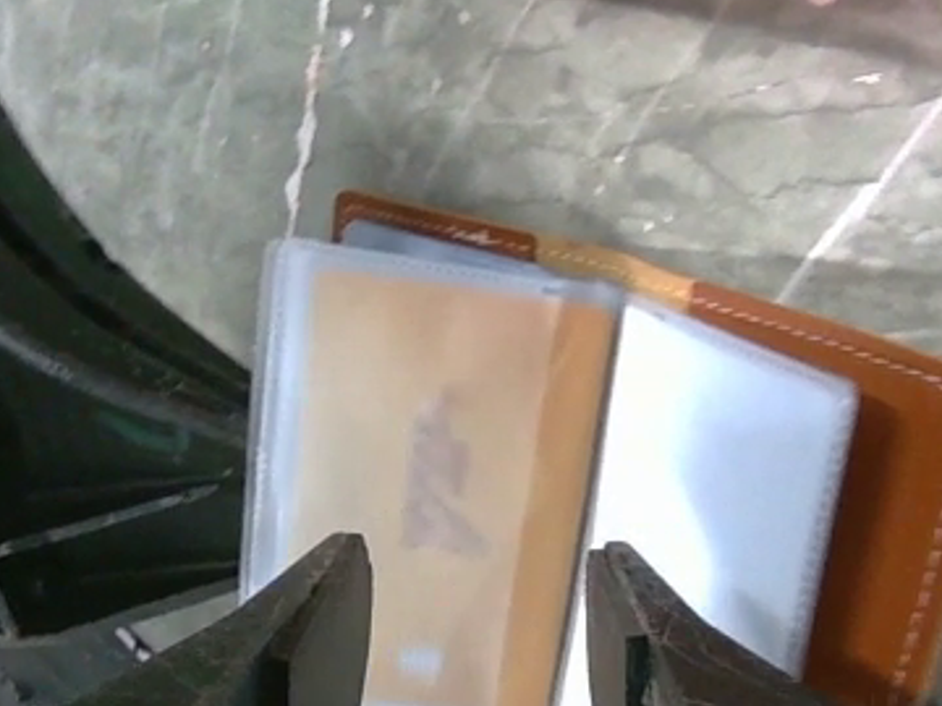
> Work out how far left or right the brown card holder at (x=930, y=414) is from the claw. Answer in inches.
Right by 2.3 inches.
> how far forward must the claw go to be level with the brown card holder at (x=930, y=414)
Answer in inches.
0.3 inches.
